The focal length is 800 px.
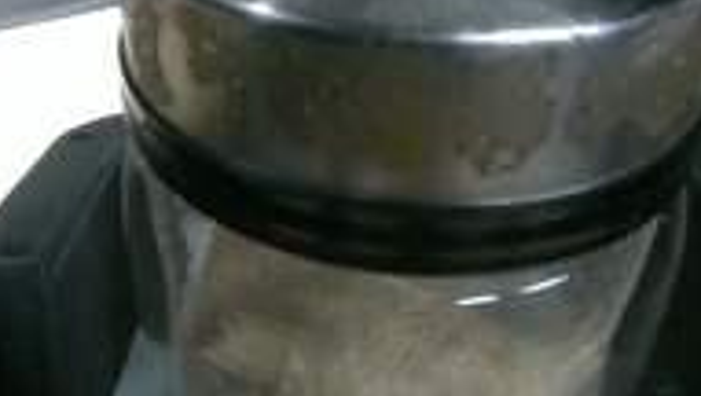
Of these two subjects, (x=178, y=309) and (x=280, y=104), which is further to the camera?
(x=178, y=309)

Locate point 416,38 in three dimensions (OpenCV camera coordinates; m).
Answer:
(0.004, -0.010, 0.048)

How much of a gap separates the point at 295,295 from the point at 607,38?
32 mm

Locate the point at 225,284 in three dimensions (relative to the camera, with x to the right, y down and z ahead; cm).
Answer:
(-1.1, 0.7, 6.9)

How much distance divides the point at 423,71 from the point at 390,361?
0.090 ft

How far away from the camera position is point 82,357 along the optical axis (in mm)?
78

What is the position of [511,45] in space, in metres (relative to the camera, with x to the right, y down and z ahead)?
(0.010, -0.009, 0.048)

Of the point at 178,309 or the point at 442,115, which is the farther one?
the point at 178,309

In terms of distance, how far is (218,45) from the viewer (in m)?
0.053

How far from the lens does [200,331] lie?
0.074 metres

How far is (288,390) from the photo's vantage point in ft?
0.238

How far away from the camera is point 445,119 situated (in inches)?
2.06

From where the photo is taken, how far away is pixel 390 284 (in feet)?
0.207

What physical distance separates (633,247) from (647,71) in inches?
0.73

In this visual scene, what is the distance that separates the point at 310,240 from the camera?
0.061 m

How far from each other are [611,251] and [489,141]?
0.017 meters

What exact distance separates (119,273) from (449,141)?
45 millimetres

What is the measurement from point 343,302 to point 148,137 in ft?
0.067

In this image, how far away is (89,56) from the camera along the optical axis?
1.051 ft

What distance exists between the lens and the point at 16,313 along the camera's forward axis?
0.071 m
